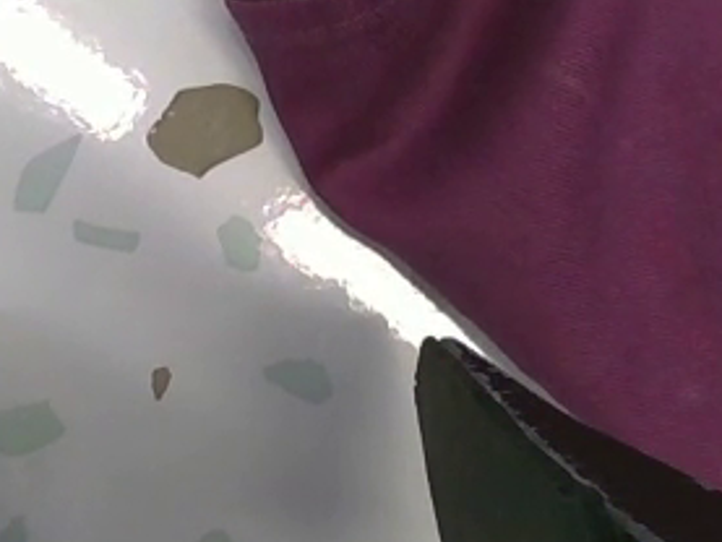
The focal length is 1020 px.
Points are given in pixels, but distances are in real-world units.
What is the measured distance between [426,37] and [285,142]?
2.8 centimetres

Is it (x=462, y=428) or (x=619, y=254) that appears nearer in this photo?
(x=462, y=428)

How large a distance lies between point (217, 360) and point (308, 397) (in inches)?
0.62

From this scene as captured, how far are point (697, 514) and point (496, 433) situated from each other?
28 mm

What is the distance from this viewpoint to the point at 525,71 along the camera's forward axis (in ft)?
0.54

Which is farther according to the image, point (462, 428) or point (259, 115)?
point (259, 115)

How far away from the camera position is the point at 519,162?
0.545ft

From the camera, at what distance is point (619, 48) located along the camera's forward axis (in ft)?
0.56

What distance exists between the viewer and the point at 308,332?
0.17m

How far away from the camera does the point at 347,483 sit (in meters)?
0.17

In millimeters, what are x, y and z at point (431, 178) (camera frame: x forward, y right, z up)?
(163, 11, 15)

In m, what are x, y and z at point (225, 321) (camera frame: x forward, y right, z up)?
(0.163, -0.022, -0.008)

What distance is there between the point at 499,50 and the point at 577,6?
0.051ft

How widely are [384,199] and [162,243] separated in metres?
0.04

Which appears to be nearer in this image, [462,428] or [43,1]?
[462,428]

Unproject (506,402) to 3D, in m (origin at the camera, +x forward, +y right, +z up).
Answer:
(0.119, 0.016, -0.015)

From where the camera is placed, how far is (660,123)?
17.2cm

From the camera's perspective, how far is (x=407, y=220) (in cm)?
16.3

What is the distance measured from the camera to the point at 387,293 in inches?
6.61

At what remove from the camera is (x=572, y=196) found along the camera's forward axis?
0.17m

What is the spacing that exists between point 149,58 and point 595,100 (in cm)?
7.3
